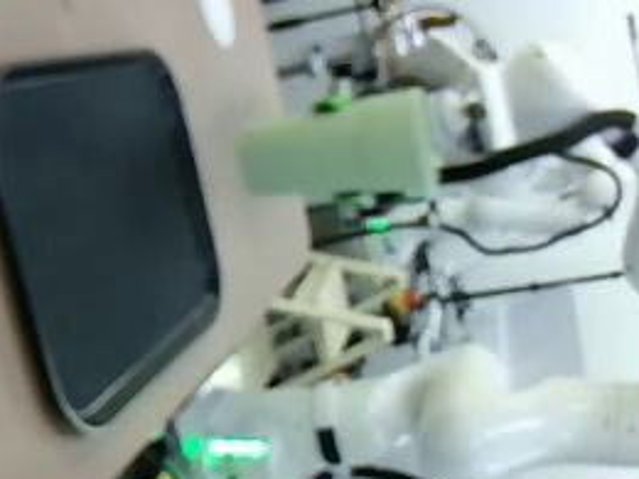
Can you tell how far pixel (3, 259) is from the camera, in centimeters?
55.5 centimeters
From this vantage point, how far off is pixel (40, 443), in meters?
0.563 meters
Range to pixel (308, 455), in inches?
45.4 inches
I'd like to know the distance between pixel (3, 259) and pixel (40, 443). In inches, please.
5.0 inches
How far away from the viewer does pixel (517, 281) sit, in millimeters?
3334 millimeters
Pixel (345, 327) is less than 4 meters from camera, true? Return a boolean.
true
